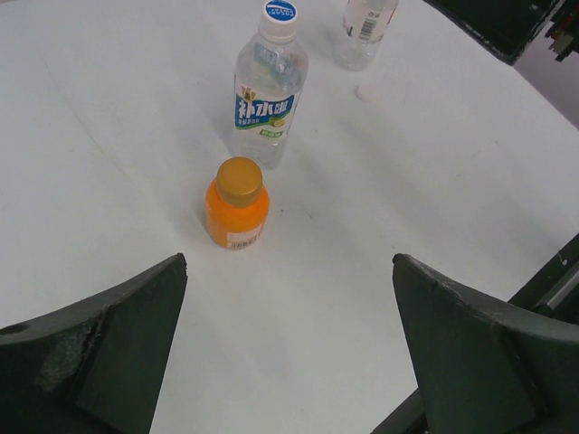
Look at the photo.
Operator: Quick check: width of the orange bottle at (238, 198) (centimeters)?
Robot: I'd say 6.1 cm.
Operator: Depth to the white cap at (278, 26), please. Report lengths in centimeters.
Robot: Around 28.3 cm.
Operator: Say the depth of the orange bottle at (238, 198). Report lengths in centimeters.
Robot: Estimated at 30.8 cm.
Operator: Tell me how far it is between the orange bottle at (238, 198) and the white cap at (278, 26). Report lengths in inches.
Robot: About 5.7 in apart.
